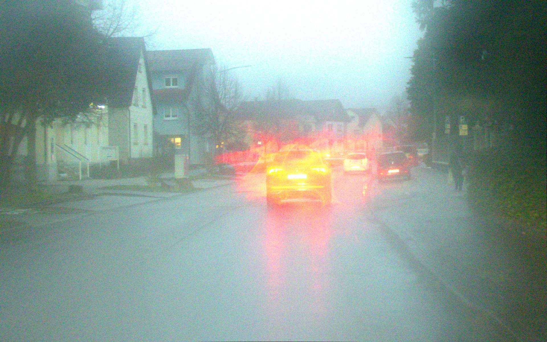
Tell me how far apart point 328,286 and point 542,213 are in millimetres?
6957

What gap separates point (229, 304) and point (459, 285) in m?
2.72

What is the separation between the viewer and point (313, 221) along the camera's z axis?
87.0 feet

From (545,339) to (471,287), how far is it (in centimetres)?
315

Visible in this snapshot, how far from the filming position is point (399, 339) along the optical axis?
8.04 metres

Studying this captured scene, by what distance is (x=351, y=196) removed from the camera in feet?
86.9

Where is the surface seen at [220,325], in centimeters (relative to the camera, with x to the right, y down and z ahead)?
(-44, 136, 849)

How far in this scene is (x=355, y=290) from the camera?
35.2ft

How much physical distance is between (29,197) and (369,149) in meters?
36.3

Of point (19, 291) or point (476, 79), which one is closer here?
point (19, 291)

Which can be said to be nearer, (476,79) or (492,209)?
(476,79)

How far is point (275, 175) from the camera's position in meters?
26.6

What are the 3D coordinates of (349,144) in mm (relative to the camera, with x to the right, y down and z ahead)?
(5565, -1654, 69493)

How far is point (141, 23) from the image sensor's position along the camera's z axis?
32.8 metres

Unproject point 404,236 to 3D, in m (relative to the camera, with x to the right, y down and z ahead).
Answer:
(2.25, 1.16, 16.54)

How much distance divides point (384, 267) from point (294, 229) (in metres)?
13.6

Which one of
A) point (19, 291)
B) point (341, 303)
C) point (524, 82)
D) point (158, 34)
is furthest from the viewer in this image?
point (158, 34)

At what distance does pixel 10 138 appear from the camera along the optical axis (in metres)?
42.7

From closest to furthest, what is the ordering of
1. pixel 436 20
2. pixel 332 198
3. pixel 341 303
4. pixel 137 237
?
pixel 341 303, pixel 137 237, pixel 436 20, pixel 332 198

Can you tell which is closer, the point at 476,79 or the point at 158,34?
the point at 476,79

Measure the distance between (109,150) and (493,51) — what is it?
42193 mm

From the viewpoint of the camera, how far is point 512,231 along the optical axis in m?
16.8

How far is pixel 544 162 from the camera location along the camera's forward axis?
17.0 m
